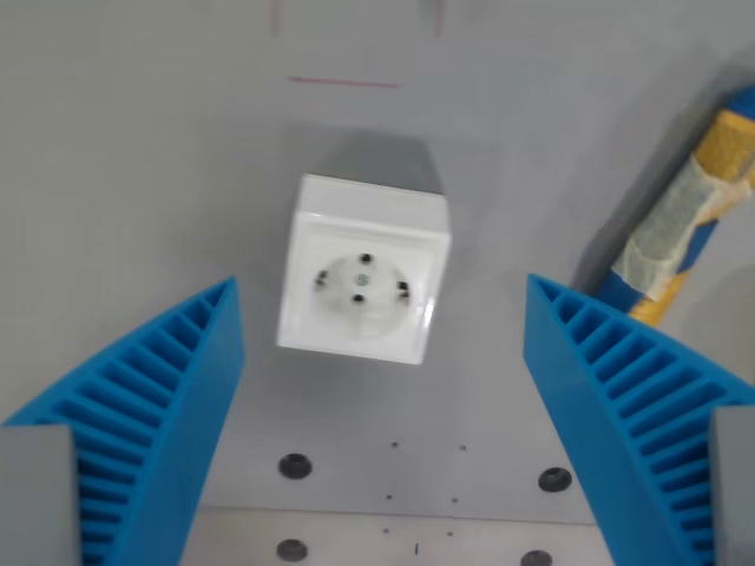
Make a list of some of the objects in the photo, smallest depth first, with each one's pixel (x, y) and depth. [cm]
- blue and yellow cylinder: [656, 261]; 29.8 cm
- white power socket: [366, 263]; 29.9 cm

